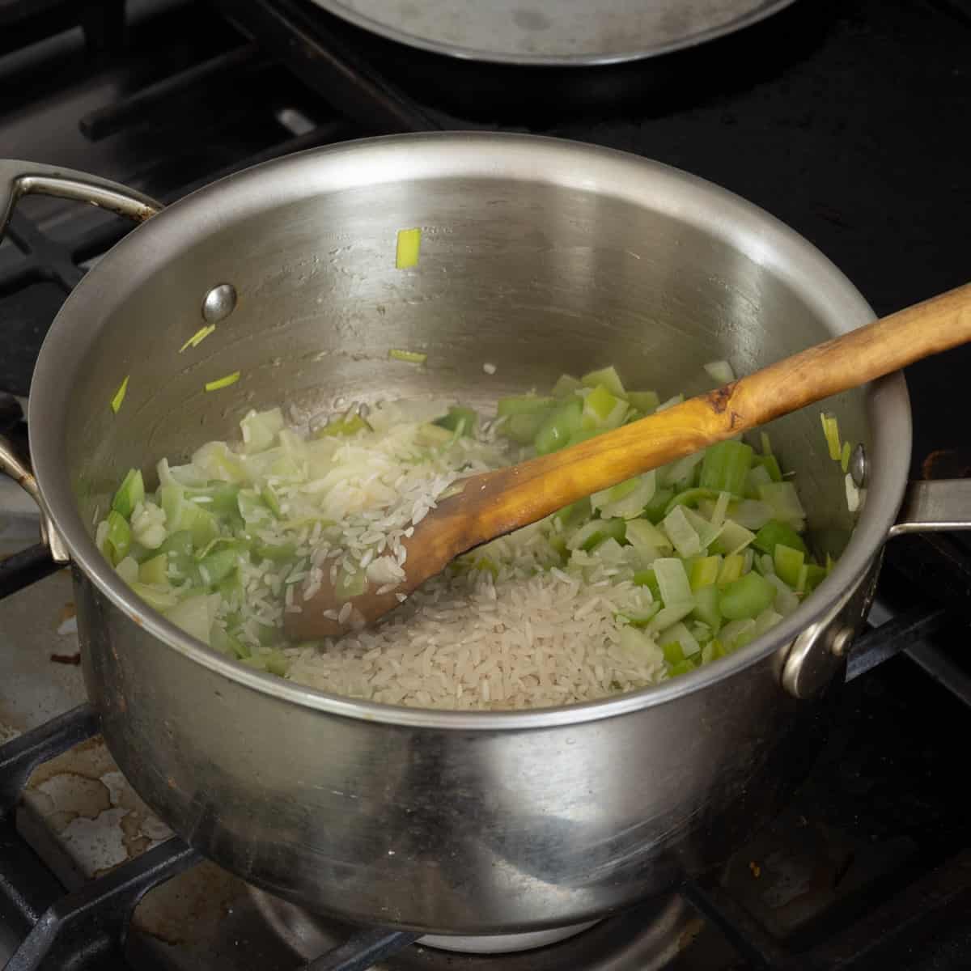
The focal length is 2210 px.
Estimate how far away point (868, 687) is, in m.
0.58
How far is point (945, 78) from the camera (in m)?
0.70
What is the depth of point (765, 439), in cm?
61.1
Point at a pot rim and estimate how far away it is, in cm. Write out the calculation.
Pixel: (477, 166)
Edge pixels: (42, 349), (905, 390)
Size in pixels = sqrt((905 - 42)^2 + (390 - 349)^2) = 864 px
Physical size: about 21.5 cm
Depth = focal length * physical size / size in pixels = 2210 * 21.5 / 864 = 55.0 cm
